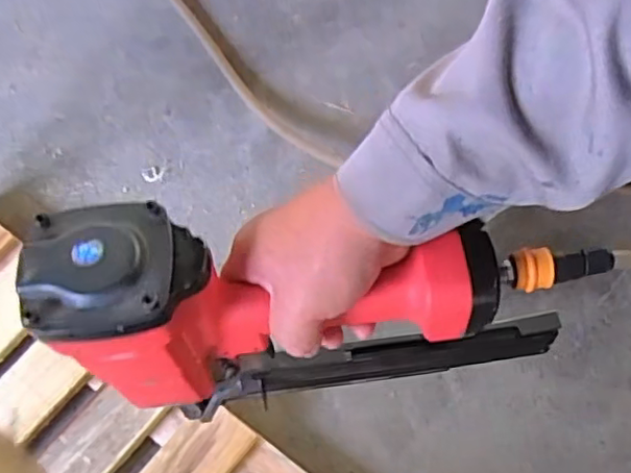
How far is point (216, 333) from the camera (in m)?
0.391
